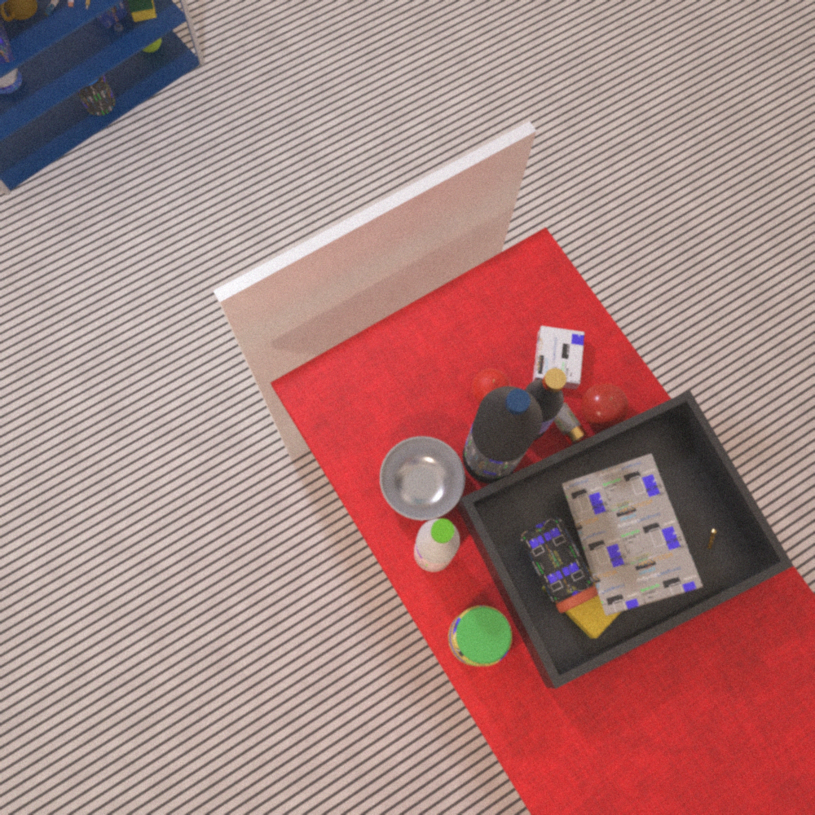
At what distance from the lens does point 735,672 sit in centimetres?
129.7

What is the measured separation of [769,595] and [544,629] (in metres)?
0.357

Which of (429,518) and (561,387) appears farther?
(429,518)

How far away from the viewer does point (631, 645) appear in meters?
1.232

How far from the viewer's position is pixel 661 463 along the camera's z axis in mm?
1384

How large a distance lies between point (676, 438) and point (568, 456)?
21.1cm

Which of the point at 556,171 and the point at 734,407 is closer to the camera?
the point at 734,407

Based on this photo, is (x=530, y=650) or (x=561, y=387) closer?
(x=561, y=387)

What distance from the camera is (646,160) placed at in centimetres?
253.3

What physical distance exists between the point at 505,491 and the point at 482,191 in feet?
1.674

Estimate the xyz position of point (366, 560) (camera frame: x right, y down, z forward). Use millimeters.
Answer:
(-104, 387, 2182)

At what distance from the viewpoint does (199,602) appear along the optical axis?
2142mm

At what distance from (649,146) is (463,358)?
1.455 meters

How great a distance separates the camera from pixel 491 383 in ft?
4.455

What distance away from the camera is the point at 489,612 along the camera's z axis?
1192mm

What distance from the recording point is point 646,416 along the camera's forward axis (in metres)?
1.330

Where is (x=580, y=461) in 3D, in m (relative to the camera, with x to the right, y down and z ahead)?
(0.277, 0.087, 1.381)
